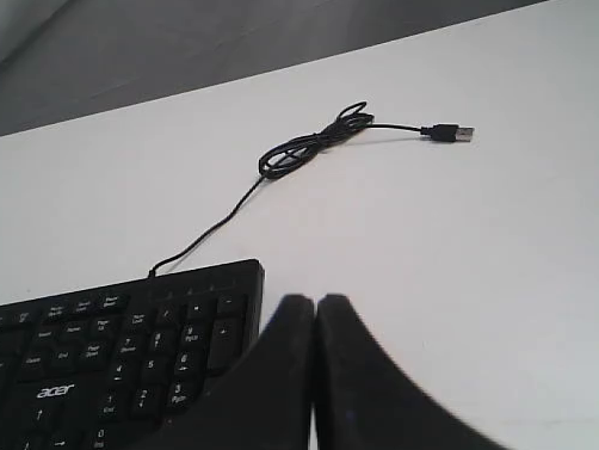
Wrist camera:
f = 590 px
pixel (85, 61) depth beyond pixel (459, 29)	52.1 centimeters
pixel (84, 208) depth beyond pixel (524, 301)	20.6 centimeters
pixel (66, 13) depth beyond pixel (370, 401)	100.7 centimeters
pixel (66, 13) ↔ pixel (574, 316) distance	105.6 centimeters
